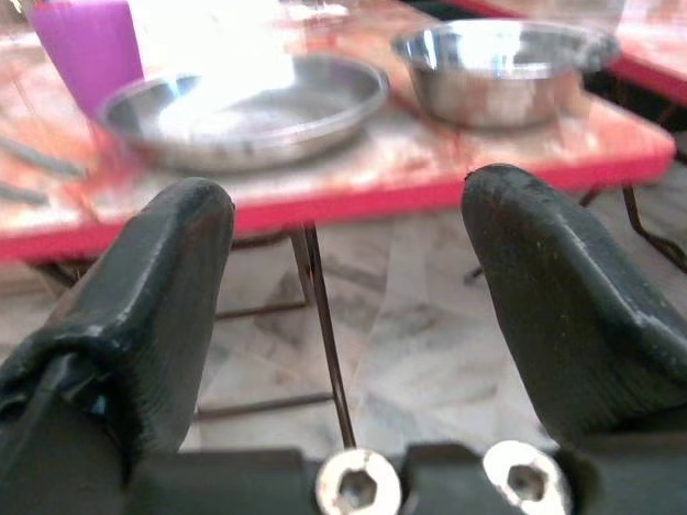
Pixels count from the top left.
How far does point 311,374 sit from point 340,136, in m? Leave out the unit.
0.869
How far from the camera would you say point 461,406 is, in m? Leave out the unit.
0.961
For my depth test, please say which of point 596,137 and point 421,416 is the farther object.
point 421,416
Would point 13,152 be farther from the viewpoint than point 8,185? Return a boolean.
True
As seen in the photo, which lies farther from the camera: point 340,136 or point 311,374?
point 311,374
